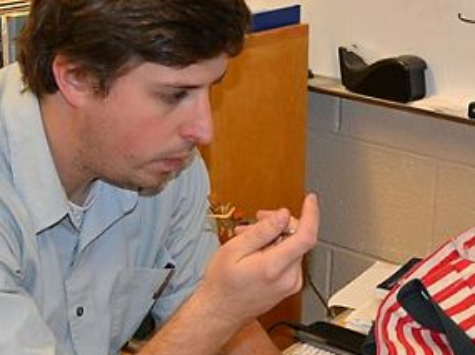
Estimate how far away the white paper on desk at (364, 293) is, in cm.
183.3
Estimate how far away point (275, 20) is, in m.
2.119
